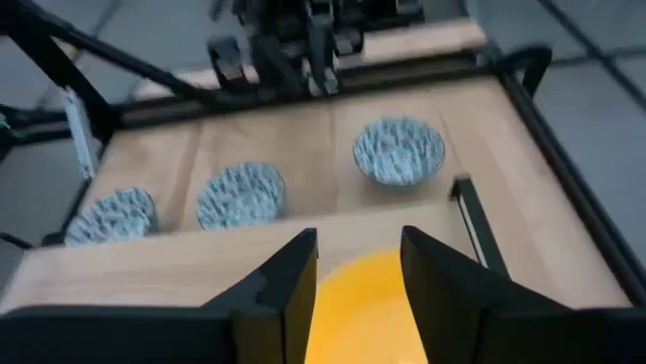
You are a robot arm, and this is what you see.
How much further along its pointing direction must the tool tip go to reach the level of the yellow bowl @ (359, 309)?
5.3 cm
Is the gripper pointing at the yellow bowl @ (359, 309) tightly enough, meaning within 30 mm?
no
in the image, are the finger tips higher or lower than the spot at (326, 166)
lower
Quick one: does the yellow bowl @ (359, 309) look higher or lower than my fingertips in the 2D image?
lower
